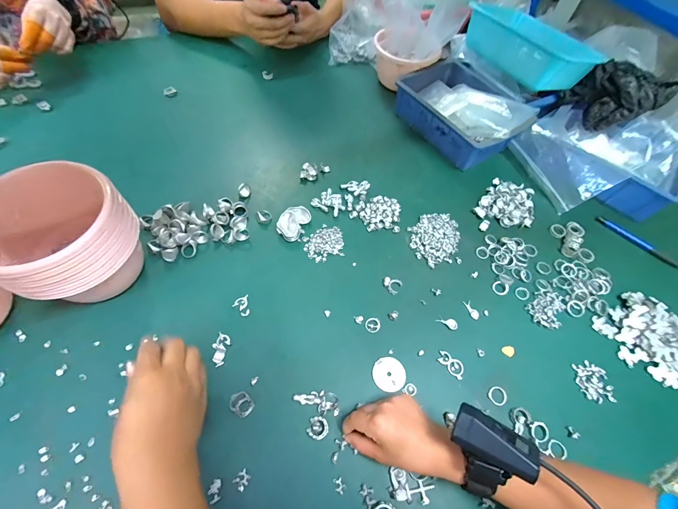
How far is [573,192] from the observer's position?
558mm

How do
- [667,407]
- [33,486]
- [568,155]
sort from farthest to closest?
[568,155] > [667,407] > [33,486]

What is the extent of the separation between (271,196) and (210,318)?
231 mm

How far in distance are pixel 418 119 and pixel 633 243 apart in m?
0.457

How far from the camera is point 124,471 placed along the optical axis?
25.0 cm

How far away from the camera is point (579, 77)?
0.628m

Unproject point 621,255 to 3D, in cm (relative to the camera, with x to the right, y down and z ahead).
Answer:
(53.0, 0.2, 58.0)

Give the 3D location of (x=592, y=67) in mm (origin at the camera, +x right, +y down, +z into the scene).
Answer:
(500, -370, 611)

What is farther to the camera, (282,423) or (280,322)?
(280,322)

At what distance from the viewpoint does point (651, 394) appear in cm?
42.2

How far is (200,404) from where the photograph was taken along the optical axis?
31.2cm

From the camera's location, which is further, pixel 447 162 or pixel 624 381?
pixel 447 162

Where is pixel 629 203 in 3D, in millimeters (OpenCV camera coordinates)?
(538, -94, 573)

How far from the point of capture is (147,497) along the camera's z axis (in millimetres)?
241

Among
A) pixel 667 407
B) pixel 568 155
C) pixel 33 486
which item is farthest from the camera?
pixel 568 155

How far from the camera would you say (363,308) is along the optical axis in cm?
45.2

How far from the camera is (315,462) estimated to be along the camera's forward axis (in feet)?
1.163

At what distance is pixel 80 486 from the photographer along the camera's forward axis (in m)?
0.330

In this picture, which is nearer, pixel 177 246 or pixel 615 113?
pixel 177 246

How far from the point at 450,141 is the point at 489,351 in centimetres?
39.4

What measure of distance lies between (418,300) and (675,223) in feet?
1.683

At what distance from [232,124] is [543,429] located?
0.784m

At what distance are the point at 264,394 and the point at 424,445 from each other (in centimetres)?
19.4
